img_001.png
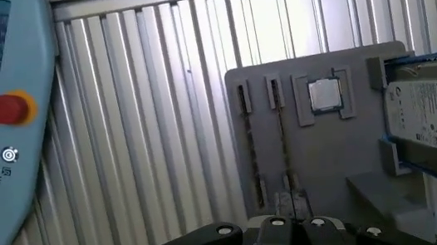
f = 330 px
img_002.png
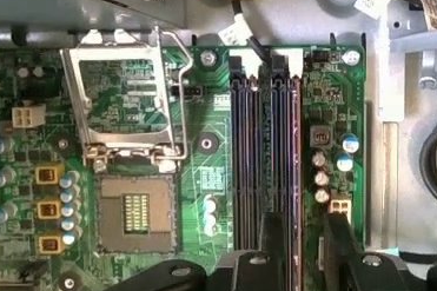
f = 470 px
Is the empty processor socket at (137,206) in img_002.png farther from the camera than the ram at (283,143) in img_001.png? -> no
